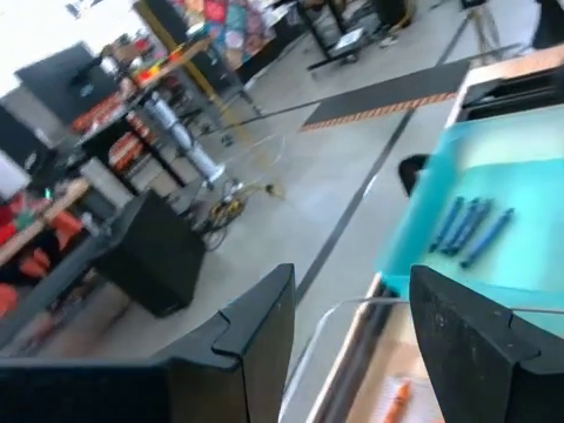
A string stretched from the spot at (398,126) to the spot at (55,203) would measure 2.18 metres.
The distance from the camera to the spot at (55,203) is 2.37 metres.
The Euclidean distance from the spot at (444,82) to the spot at (479,381) measures 2.90 metres.
Looking at the spot at (444,82) and the spot at (479,381), the camera sits closer to the spot at (479,381).
distance from the spot at (552,233) to the spot at (277,257) is roughly 1.86 metres
The z-distance from the camera to the spot at (277,257) is 2.18 metres.
